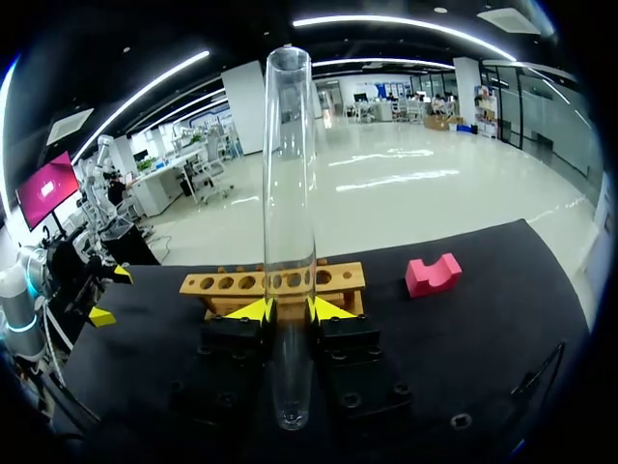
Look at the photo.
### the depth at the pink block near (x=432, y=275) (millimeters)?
242 millimeters

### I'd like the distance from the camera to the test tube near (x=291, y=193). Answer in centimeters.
7.8 centimeters

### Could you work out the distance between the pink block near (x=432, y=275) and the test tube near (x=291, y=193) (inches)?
10.7 inches

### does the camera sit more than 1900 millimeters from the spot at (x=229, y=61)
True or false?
true

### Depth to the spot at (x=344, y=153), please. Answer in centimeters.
343.4 centimeters

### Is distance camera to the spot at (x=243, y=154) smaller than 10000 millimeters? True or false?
true

